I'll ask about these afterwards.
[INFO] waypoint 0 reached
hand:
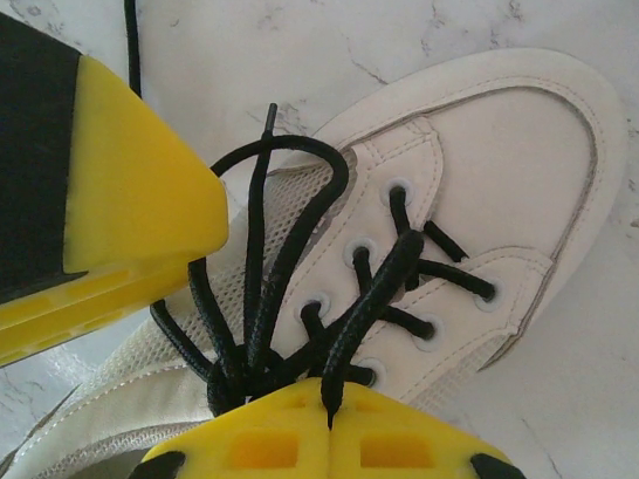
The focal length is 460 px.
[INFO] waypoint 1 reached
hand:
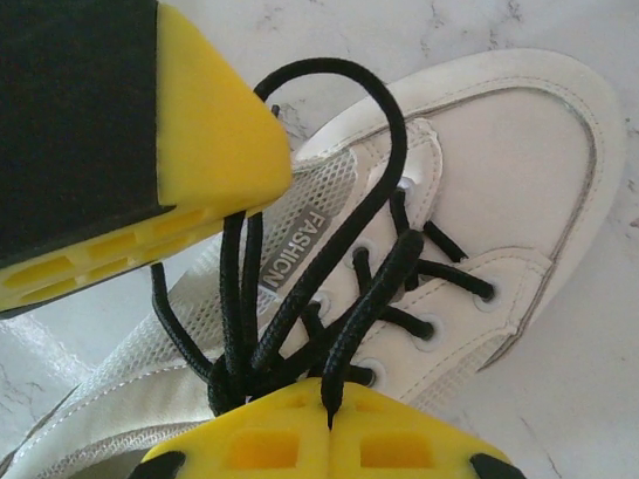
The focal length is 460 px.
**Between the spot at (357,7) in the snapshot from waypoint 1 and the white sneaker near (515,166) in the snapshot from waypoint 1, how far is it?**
about 8.8 cm

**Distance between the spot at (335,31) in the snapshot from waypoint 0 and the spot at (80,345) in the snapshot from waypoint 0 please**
about 15.6 cm

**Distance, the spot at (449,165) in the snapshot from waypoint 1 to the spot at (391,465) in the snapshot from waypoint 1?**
about 12.6 cm

